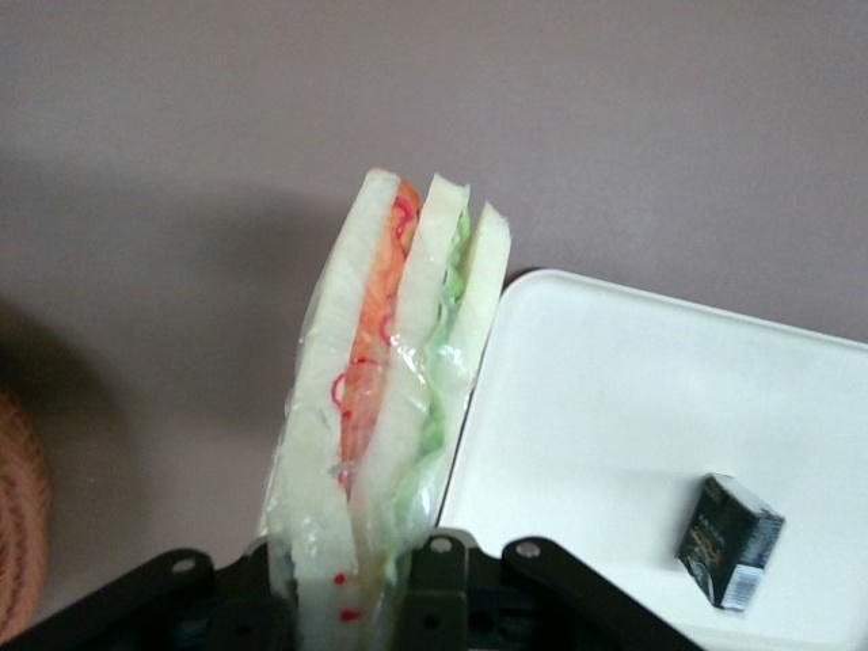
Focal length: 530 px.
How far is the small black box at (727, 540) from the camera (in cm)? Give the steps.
Real size ≈ 7.7 cm
Edge pixels: (705, 594), (748, 492)
Size in pixels = √((748 - 705)² + (594 - 492)²) = 111 px
Depth = focal length · real size / size in pixels = 530 · 7.7 / 111 = 36.8 cm
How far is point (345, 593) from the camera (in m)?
0.10
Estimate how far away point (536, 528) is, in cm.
38.4
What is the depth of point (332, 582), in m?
0.10
